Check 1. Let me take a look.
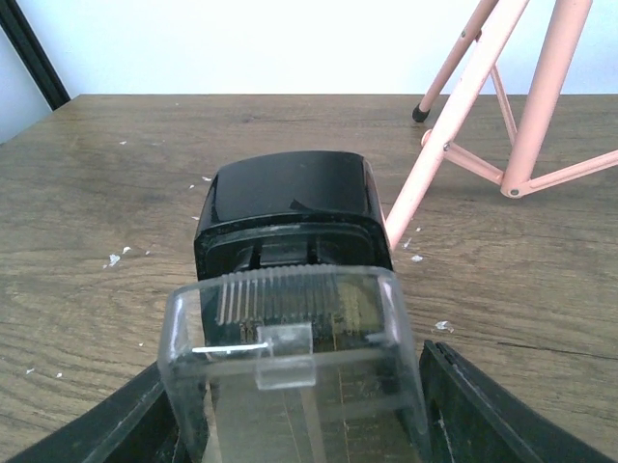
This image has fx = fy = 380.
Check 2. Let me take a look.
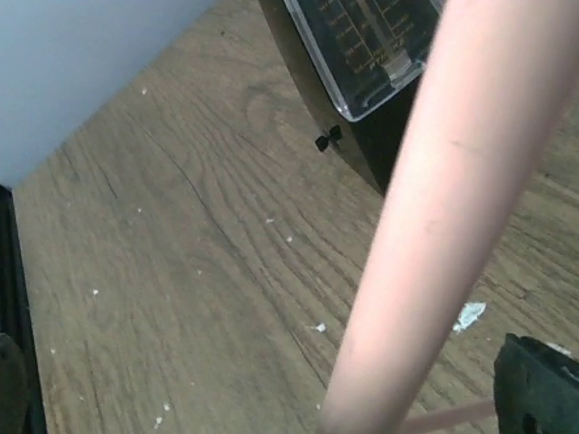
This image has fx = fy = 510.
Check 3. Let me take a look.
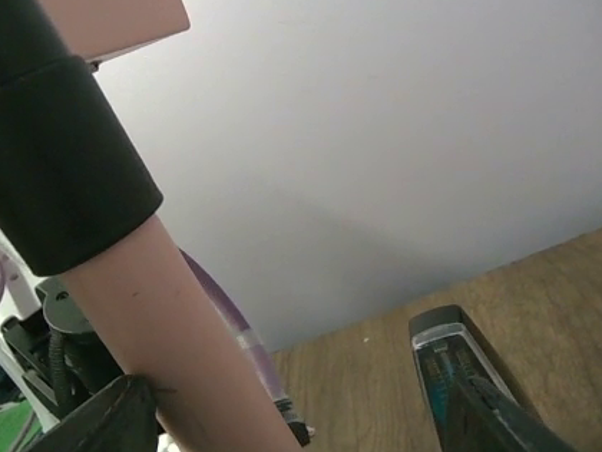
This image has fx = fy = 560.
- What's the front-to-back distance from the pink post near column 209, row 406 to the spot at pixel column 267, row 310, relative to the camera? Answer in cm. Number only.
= 79.4
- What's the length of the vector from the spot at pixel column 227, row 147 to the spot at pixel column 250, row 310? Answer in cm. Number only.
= 27.0
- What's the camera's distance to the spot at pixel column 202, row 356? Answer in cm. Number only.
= 10.4
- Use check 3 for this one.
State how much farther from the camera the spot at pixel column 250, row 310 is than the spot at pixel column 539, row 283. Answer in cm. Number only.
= 20.5
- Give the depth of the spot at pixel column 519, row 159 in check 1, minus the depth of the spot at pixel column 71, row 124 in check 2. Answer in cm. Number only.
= -37.5
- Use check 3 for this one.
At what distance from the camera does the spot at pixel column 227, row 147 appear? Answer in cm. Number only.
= 79.7
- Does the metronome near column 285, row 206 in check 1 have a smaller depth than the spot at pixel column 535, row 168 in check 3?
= yes
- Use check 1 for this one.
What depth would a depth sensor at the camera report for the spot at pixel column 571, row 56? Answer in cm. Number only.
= 23.8
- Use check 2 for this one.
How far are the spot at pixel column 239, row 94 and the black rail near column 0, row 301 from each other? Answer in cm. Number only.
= 30.1
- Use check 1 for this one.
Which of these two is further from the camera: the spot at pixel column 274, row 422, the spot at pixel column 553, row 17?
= spot at pixel column 553, row 17
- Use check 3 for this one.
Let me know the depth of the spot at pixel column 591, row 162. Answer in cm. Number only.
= 77.1
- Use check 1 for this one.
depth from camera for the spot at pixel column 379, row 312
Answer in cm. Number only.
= 6.8
